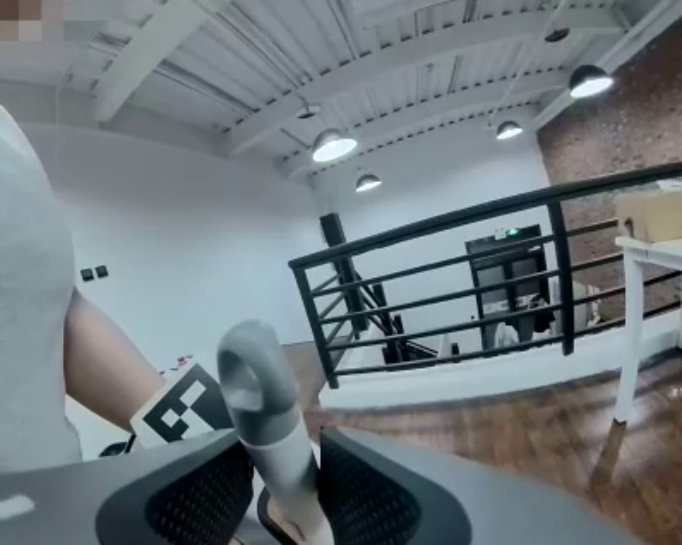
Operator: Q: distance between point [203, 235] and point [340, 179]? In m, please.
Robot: 4.50
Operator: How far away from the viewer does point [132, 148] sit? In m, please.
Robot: 1.82
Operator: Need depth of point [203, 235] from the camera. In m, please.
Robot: 2.56
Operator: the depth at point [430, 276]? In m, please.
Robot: 6.27
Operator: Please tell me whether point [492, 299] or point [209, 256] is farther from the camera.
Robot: point [492, 299]
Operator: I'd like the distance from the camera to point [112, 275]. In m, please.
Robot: 1.50
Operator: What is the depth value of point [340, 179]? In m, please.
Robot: 6.37
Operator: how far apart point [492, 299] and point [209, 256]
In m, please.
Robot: 6.65
